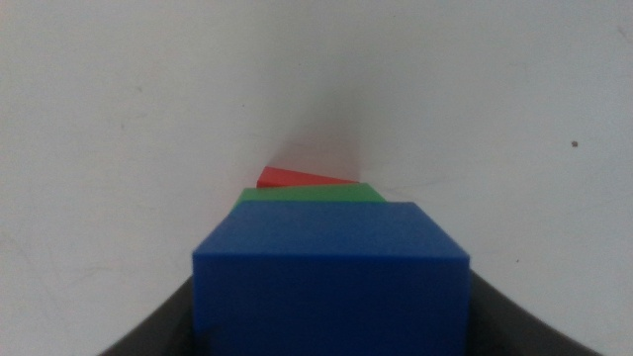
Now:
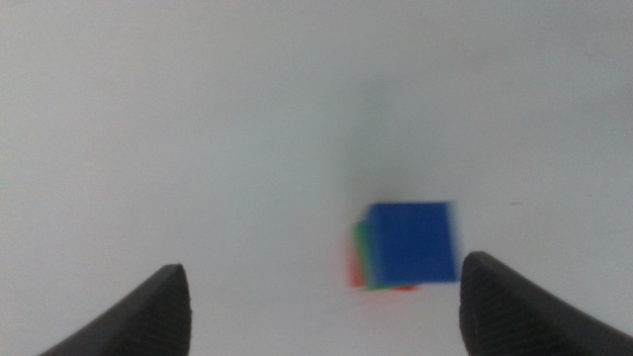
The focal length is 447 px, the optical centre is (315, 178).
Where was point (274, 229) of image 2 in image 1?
[116, 129]
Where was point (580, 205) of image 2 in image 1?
out of view
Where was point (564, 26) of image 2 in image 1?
out of view
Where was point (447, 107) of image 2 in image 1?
out of view
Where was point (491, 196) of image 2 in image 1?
[527, 112]
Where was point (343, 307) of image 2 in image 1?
hidden
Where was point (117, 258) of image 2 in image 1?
out of view
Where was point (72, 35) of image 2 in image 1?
out of view
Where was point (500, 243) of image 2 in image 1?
[520, 198]
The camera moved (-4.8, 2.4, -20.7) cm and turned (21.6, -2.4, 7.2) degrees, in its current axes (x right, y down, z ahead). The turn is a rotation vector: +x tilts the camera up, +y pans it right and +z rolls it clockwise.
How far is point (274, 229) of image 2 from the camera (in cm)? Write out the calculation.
In image 1: (116, 129)
Lens distortion: small
Corrected for the turn = (116, 129) rotated by (-21.6, 2.4, -7.2) degrees = (137, 325)
Shift in x = 137 − 274 = -137 px
Pixels from centre = 137 − 315 = -178 px
Depth = (focal length × move right − pixels from centre × move ahead) / shift = (447 × (-4.8) − (-178) × (-20.7)) / (-137) = (-2145.6 − 3684.6) / (-137) = -5830.2 / (-137) = 42.6 cm
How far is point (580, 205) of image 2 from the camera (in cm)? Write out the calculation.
In image 1: out of view, so can't triangulate
Depth ≈ 44.7 cm
